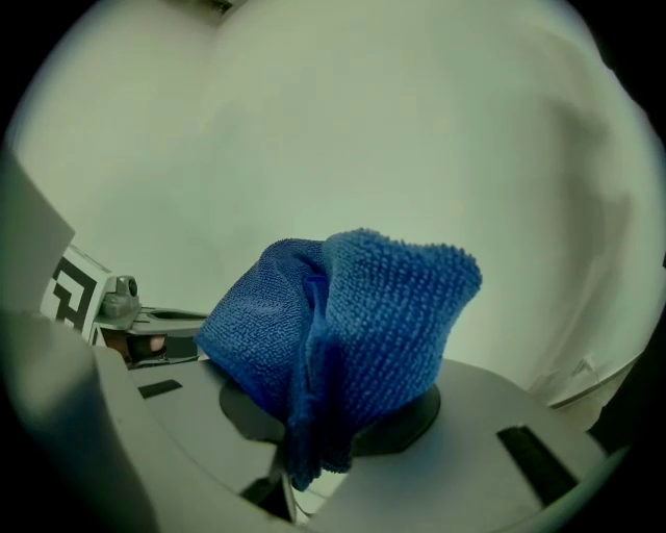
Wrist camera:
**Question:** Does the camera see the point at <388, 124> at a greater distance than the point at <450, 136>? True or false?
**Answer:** True

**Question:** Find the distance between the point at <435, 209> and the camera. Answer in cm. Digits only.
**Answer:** 26.9

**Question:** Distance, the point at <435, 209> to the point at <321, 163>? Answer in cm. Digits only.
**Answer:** 27.0

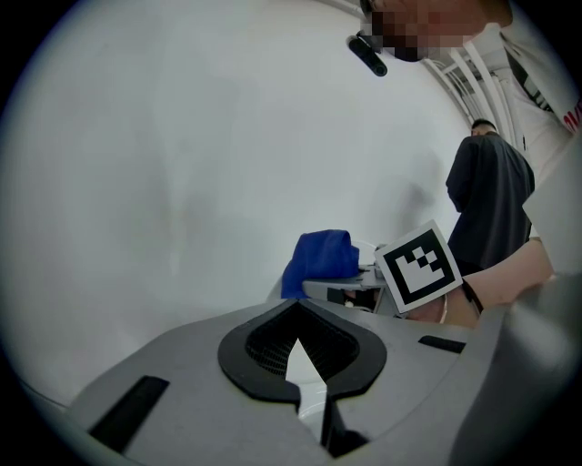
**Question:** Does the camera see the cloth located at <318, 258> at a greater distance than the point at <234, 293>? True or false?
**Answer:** False

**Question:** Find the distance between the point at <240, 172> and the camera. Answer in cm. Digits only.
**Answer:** 47.3

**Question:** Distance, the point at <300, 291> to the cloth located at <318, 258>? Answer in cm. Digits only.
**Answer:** 6.1

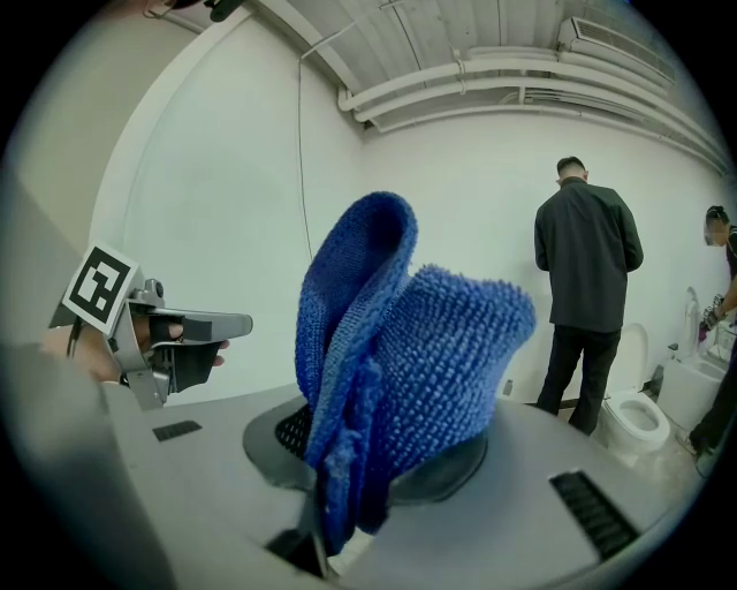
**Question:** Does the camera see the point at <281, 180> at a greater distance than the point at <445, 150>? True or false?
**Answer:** False

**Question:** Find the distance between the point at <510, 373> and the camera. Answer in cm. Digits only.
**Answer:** 103.0

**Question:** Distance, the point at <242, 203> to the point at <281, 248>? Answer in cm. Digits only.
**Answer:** 22.6

